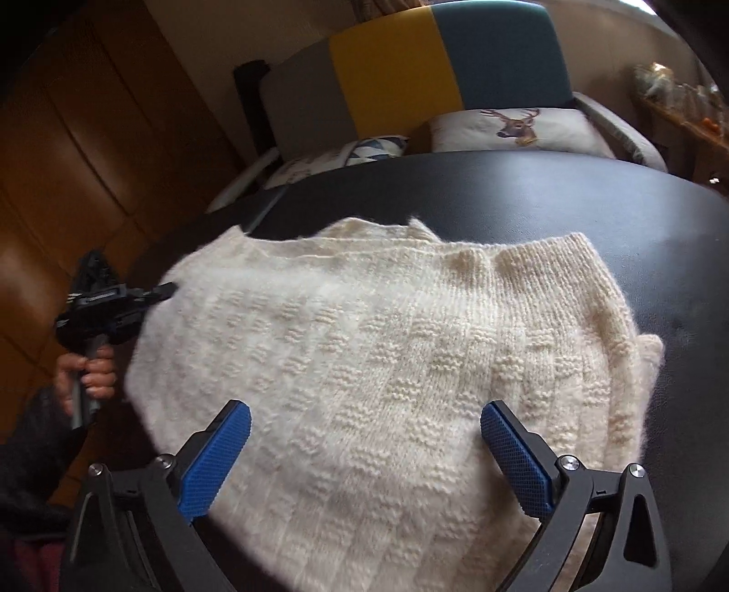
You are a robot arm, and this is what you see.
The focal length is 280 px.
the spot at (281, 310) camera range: 8.3 inches
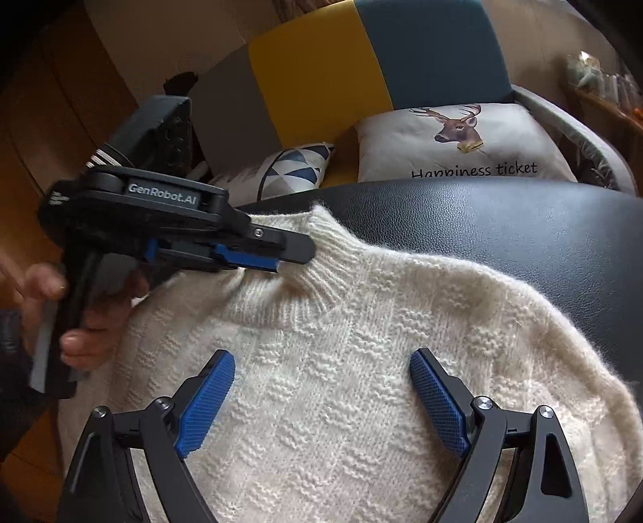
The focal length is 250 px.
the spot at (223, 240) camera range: 4.7 inches
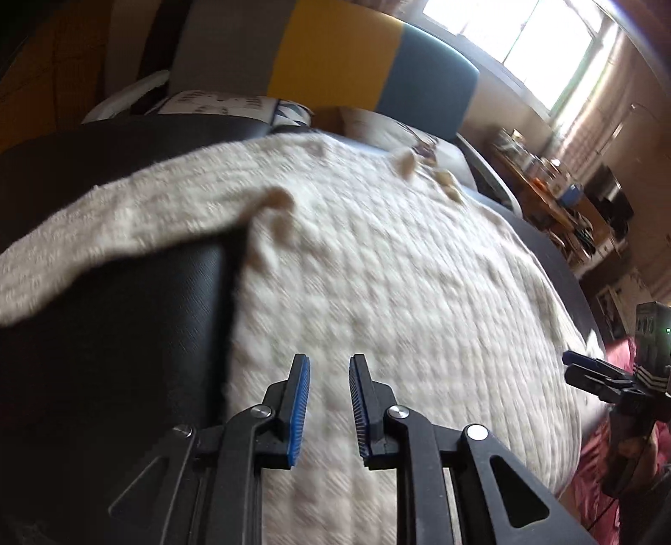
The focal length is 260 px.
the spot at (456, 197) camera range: 15.6 inches
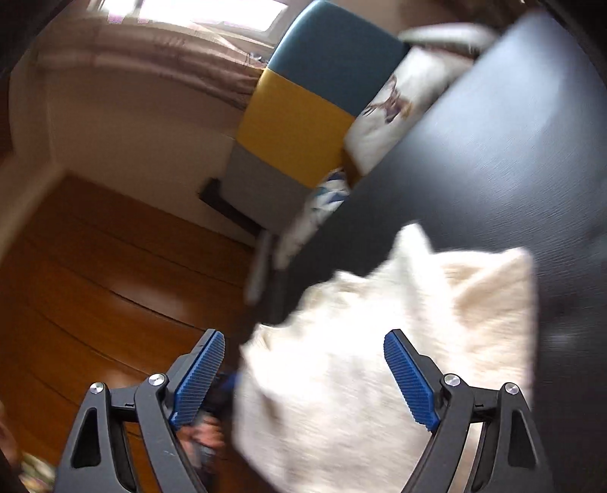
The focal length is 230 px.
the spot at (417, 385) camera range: 2.9 inches
